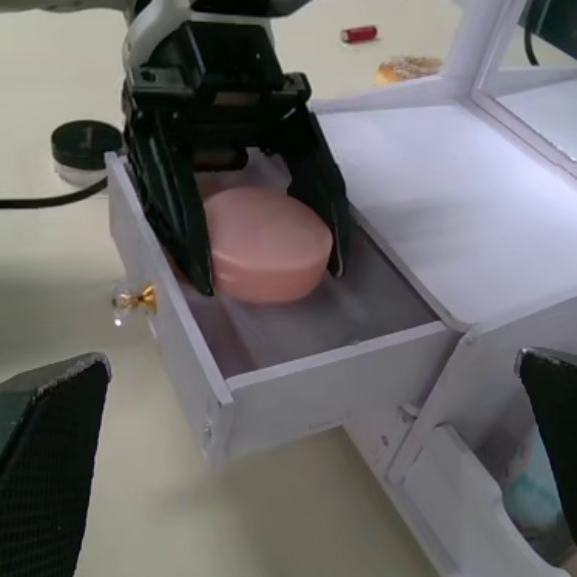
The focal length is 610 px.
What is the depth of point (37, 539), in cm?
7.0
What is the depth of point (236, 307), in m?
0.253
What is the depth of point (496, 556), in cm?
23.6
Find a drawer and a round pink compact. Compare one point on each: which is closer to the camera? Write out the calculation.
Drawer: pixel (266, 375), depth ≈ 19.0 cm
Round pink compact: pixel (272, 244), depth ≈ 23.0 cm
Comparison: 19.0 < 23.0
Answer: drawer
